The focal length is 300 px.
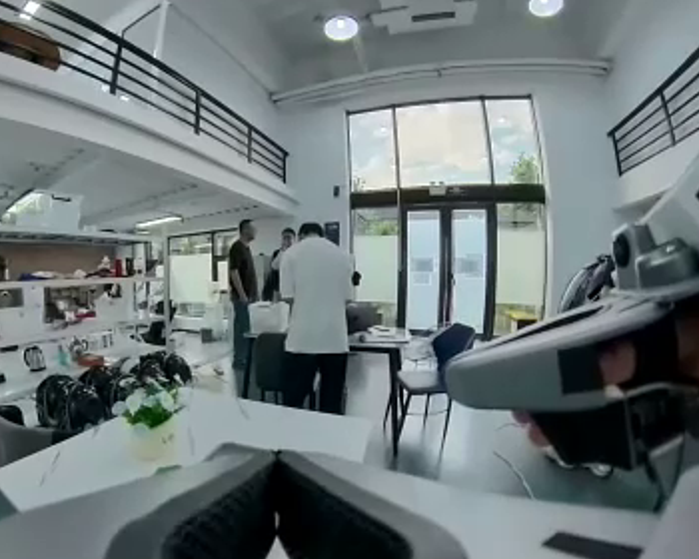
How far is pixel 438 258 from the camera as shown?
5.287 m

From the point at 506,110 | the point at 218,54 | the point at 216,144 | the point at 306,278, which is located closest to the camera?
the point at 306,278

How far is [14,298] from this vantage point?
340.5 cm

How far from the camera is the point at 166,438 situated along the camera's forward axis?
538 millimetres

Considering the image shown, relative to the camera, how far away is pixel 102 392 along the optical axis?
1624 millimetres

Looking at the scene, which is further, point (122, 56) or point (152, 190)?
point (152, 190)

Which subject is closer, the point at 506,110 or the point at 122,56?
the point at 122,56

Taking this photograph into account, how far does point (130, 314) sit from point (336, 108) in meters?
5.080

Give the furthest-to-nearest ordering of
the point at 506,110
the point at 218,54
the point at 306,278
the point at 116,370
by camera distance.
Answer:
the point at 506,110
the point at 218,54
the point at 116,370
the point at 306,278

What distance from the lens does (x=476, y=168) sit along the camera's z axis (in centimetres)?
511.9

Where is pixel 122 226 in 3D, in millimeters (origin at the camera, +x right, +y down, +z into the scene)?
(-4285, -1125, 4743)

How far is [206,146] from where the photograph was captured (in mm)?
3117

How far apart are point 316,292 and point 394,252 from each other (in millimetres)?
3953

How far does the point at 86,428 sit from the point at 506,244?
592.5 centimetres

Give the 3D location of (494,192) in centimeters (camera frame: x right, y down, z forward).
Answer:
(247.5, -146.1, 508.1)

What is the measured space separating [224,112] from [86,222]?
359.0cm

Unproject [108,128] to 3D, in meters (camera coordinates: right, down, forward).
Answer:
(-1.970, -1.376, 1.935)

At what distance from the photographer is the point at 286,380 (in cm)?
161.4

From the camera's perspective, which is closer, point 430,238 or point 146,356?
point 146,356

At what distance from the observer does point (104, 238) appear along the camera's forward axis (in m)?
2.126

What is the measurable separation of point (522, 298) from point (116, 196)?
6.805 metres

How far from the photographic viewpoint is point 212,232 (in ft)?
19.393

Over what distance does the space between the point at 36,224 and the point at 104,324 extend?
103.0 cm
